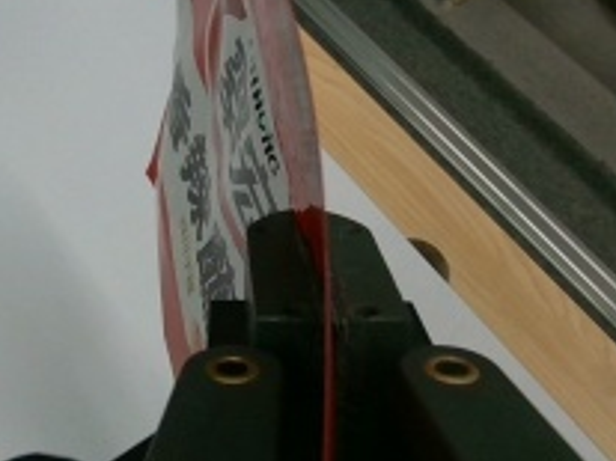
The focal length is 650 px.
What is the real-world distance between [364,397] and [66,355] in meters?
0.338

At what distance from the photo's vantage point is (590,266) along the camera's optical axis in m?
1.301

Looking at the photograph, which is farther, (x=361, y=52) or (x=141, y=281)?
(x=361, y=52)

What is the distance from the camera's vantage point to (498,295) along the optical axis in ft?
1.634

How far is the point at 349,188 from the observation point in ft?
1.596

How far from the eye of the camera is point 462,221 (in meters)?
0.524

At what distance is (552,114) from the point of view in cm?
148.2

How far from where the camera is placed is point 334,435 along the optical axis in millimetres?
79

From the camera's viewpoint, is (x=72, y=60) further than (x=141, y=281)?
Yes

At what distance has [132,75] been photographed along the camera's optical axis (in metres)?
0.489

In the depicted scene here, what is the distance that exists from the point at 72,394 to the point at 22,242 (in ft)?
0.349

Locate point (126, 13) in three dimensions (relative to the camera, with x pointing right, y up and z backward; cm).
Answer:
(-15.0, 17.9, -51.8)

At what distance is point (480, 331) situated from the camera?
1.495 feet

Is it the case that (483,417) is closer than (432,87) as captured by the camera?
Yes

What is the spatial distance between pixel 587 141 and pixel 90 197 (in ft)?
4.253

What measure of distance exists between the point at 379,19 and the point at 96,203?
1218mm

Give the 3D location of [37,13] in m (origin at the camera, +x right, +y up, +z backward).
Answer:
(-0.217, 0.174, -0.495)
